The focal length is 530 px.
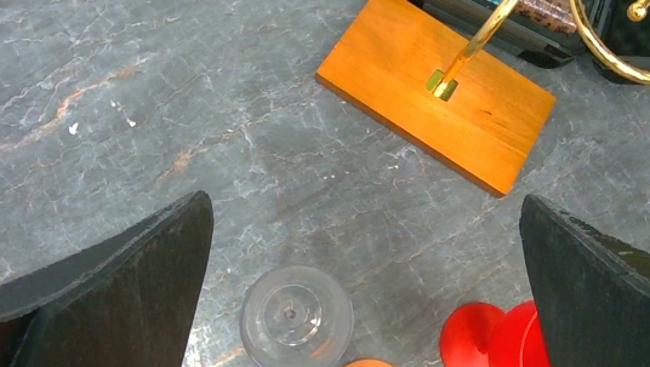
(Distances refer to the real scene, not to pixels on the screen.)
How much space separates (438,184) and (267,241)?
6.53 inches

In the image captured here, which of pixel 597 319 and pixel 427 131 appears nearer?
pixel 597 319

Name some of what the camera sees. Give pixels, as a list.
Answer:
- clear glass [297,321]

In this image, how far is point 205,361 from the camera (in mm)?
443

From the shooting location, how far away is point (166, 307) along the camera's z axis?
122 mm

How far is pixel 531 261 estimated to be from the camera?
5.35 inches

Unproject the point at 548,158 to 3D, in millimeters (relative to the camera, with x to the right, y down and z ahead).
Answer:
(225, -25, 507)

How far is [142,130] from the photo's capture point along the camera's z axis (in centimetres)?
47.8

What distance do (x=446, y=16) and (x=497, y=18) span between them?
0.179m

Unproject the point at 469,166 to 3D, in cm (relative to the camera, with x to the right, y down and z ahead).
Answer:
(13.5, -1.6, 47.8)

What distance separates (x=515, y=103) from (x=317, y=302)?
0.332 metres

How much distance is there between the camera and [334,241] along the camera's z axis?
1.548 feet

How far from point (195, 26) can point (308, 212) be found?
8.25 inches

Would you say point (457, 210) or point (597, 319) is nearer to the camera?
point (597, 319)

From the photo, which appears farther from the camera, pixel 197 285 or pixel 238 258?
pixel 238 258

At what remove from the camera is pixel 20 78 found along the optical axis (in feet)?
1.570

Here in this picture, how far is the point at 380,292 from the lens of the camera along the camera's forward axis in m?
0.466

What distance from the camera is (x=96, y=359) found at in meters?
0.093
